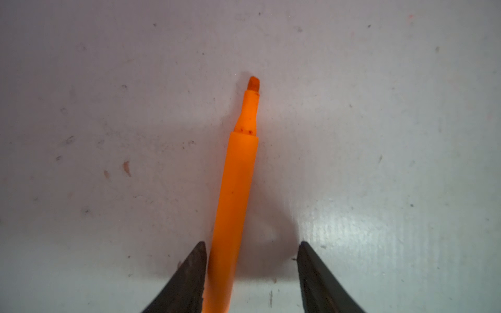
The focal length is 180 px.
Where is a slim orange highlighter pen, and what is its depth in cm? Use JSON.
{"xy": [242, 145], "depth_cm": 8.3}
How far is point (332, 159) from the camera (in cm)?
9.4
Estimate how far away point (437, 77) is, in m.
0.088
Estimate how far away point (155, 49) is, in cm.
9.1
